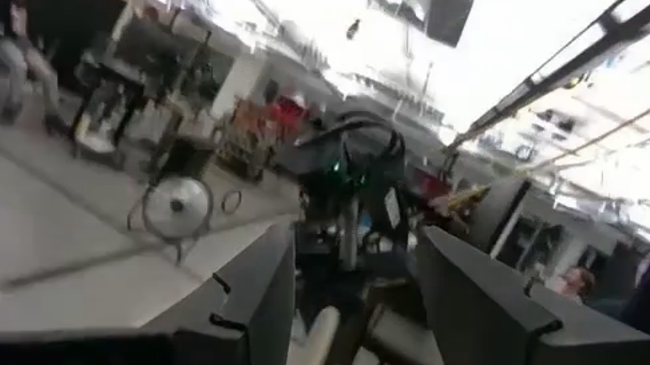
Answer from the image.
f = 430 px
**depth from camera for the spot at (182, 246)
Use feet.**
around 9.3 feet

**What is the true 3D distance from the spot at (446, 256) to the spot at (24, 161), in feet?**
around 11.1 feet

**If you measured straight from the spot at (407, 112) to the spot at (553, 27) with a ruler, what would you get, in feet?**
around 5.6 feet

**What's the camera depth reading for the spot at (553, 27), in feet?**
around 7.8 feet

